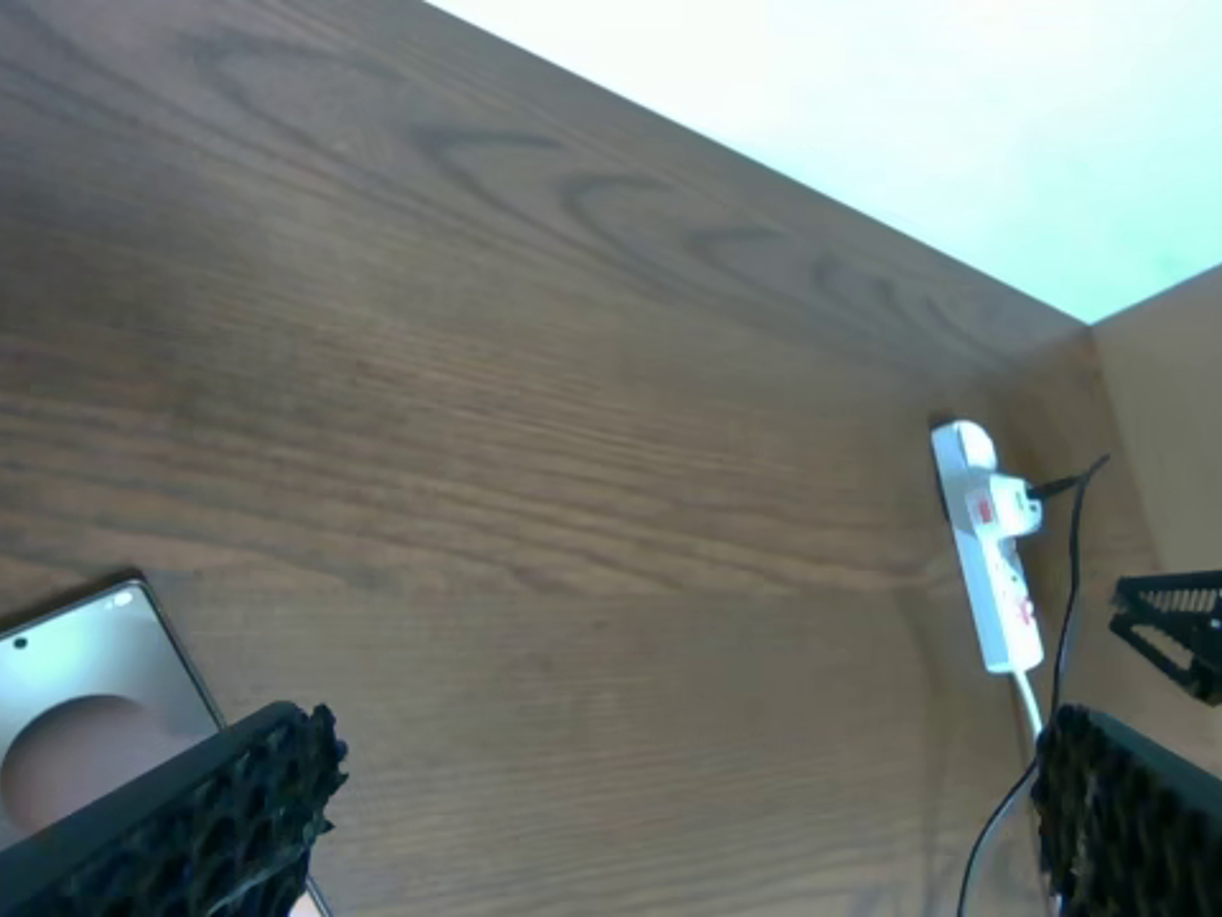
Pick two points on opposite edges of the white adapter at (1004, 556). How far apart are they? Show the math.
Physical size ≈ 20.2 cm
Edge pixels: (972, 425), (1032, 664)
Size in the image = √((1032 − 972)² + (664 − 425)²) = 246 px
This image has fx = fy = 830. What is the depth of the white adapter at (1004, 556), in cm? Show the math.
Distance = focal length × physical size / size in the image = 830 × 20.2 / 246 = 68.2 cm
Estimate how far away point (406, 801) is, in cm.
33.7
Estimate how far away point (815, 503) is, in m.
0.582
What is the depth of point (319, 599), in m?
0.340
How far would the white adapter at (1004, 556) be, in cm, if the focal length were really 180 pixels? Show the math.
Distance = focal length × physical size / size in the image = 180 × 20.2 / 246 = 14.8 cm
